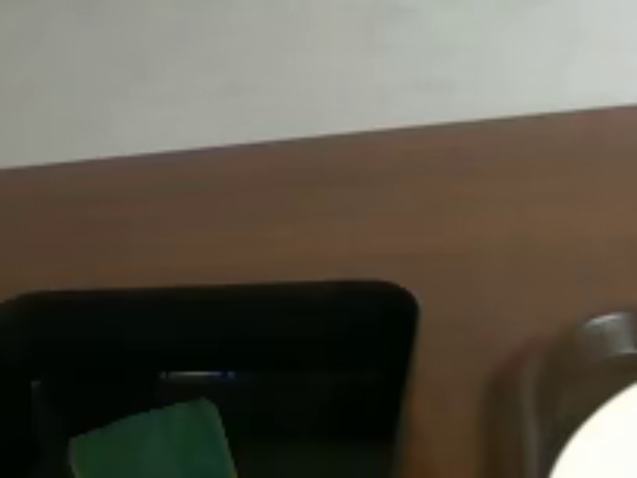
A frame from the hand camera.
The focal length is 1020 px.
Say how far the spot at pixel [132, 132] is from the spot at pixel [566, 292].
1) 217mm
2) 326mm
2)

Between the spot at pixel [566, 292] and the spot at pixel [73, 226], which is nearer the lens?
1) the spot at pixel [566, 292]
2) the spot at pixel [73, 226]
1)

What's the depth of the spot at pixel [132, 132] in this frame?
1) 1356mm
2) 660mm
2)

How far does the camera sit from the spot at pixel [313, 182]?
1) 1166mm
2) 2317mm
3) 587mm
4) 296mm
3)

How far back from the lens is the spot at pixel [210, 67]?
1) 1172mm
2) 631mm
2)

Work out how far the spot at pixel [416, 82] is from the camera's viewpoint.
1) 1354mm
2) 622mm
2)

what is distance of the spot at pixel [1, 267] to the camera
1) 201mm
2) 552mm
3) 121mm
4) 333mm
2)

